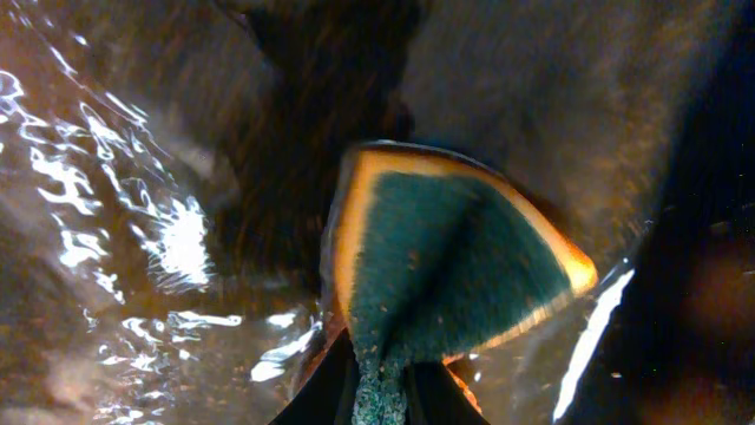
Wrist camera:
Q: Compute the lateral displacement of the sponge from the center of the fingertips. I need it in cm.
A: 1.6 cm right
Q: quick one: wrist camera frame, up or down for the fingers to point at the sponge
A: up
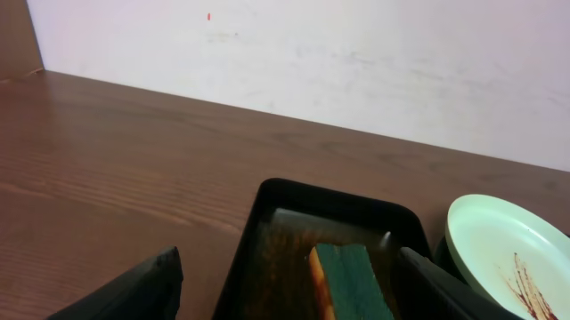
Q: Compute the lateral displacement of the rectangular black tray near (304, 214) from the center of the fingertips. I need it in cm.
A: 2.0 cm right
